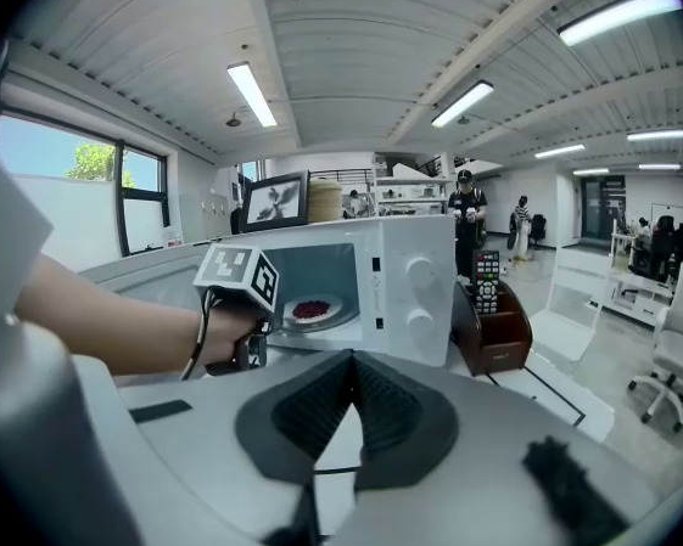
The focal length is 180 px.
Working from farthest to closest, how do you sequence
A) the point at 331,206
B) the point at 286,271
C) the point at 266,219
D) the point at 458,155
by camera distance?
the point at 458,155 > the point at 286,271 > the point at 331,206 > the point at 266,219

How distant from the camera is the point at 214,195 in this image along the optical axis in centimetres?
266.6

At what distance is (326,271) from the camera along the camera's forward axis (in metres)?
0.554

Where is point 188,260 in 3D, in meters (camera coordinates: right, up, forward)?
(-0.273, 0.018, 0.277)

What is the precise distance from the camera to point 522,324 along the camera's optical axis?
216mm

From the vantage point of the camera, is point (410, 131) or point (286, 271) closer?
point (286, 271)

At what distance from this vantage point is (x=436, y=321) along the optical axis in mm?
235

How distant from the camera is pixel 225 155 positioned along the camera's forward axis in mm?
3187

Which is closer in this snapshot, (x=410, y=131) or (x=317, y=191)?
(x=317, y=191)

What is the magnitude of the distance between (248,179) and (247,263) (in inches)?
212.89

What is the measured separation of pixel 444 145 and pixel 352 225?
15.061 feet

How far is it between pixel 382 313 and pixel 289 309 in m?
0.253

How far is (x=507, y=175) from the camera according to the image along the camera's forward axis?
3.211 m

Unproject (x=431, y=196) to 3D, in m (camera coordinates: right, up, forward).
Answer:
(1.922, 1.642, 3.448)

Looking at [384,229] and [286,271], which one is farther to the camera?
[286,271]

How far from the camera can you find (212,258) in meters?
0.209

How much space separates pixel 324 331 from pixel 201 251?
28.1cm

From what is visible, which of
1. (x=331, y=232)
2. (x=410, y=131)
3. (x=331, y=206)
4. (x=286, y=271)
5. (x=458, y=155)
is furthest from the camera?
(x=458, y=155)

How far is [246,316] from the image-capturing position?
22.3 centimetres

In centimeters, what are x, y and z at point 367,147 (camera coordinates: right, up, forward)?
(49.4, 258.6, 326.6)

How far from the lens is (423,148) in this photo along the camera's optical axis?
3223mm

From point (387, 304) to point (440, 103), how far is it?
3.197 metres

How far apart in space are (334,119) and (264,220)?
328.9 centimetres
